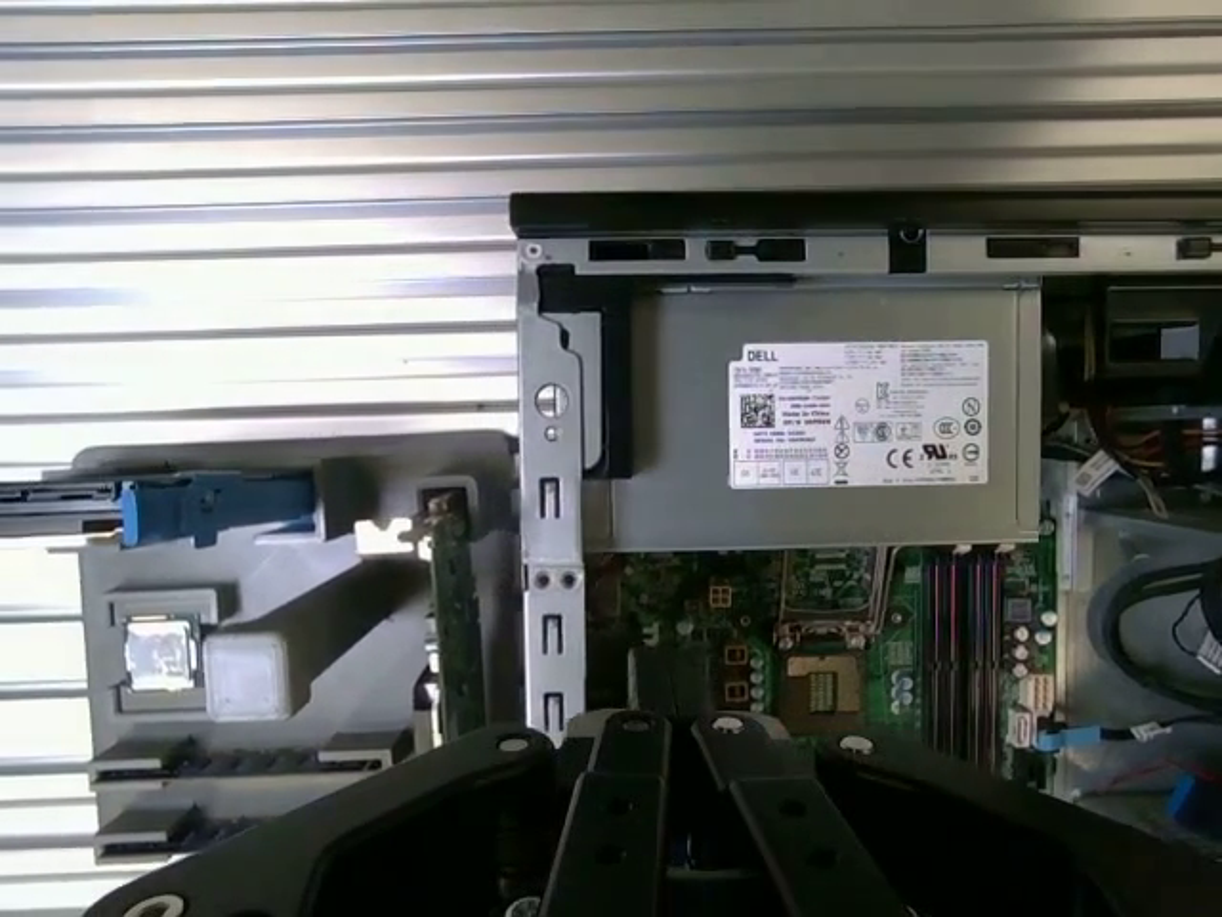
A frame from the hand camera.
I need the width of the white printed label.
A) 2.6in B) 1.7in
Answer:
B)
What's the span of the white printed label along its longest direction?
A) 3.0in B) 6.6in C) 4.5in D) 2.1in
Answer:
A)
Estimate depth: the ram.
A) 6.3in B) 12.4in C) 24.4in
Answer:
B)
Between the grey holder seen at (287, 553) and the white printed label seen at (858, 411), how far is it?
A) 19.7in B) 11.1in
Answer:
B)
Order the grey holder and the white printed label by distance to the camera: which is closest?
A) the white printed label B) the grey holder
Answer:
A)
